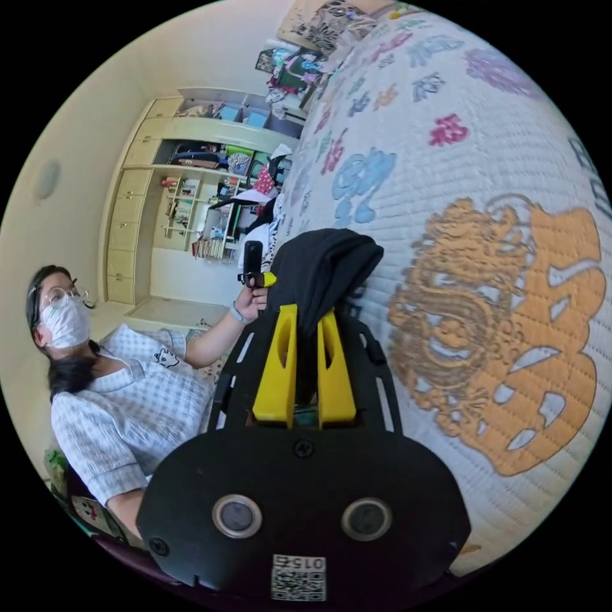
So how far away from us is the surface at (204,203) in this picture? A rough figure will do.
7 feet
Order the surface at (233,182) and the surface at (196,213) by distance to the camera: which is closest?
the surface at (233,182)
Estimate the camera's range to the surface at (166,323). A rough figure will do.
7 feet
